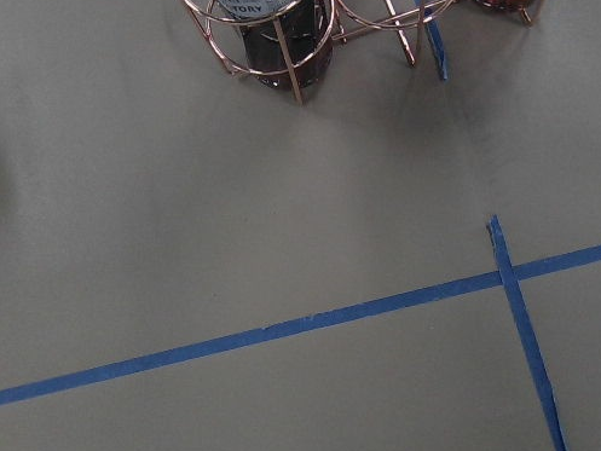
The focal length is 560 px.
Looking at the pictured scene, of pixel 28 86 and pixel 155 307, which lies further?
pixel 28 86

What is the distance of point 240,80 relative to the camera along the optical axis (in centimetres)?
42.9

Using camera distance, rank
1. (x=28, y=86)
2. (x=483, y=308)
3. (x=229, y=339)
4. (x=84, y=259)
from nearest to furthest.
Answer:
(x=483, y=308) < (x=229, y=339) < (x=84, y=259) < (x=28, y=86)

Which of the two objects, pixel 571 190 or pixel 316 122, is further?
pixel 316 122

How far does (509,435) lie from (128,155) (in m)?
0.33

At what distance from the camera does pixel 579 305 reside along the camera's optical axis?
1.157 ft

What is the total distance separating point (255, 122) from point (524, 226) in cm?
20.4

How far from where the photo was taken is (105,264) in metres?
0.41

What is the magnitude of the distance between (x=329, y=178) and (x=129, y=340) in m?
0.18

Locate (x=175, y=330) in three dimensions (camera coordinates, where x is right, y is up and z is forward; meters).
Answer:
(-0.086, -0.073, 0.395)

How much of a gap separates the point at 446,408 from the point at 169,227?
0.23 m

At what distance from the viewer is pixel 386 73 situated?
410 mm

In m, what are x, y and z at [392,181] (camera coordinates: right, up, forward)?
(0.064, 0.031, 0.391)

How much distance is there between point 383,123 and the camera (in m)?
0.40

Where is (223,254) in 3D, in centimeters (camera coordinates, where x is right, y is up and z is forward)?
(-5.4, -2.0, 40.1)

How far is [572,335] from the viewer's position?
0.35 meters

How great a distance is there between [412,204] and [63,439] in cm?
28.7

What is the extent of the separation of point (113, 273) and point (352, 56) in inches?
9.33

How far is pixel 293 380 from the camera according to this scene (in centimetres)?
37.4

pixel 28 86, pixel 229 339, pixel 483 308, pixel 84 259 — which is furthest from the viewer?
pixel 28 86

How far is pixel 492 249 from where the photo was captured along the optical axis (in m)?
0.37

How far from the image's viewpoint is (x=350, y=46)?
42.0cm

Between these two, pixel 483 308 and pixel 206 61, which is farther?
pixel 206 61
